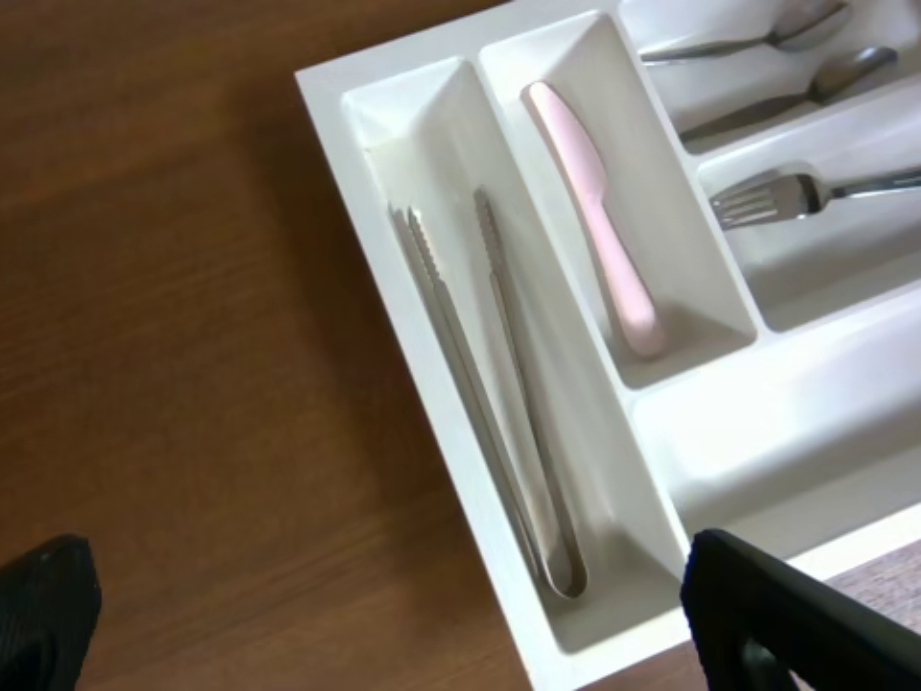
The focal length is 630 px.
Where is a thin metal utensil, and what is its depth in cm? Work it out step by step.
Position in the image: (442, 294)
Opposite edges: (390, 212), (572, 597)
Apparent size = sqrt((572 - 390)^2 + (597 - 212)^2) = 426 px
True size ≈ 23.6 cm
Distance = focal length * true size / apparent size = 630 * 23.6 / 426 = 34.9 cm
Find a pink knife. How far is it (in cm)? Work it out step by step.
Position in the image: (570, 142)
Opposite edges: (544, 83), (656, 354)
Apparent size = sqrt((656 - 544)^2 + (354 - 83)^2) = 293 px
True size ≈ 17.4 cm
Distance = focal length * true size / apparent size = 630 * 17.4 / 293 = 37.4 cm
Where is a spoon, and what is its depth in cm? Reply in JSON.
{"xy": [847, 68], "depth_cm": 37.8}
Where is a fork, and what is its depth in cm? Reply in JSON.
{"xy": [766, 200], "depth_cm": 36.6}
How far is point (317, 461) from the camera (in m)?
0.347
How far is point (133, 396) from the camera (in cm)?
34.9
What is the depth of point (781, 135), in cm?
33.5
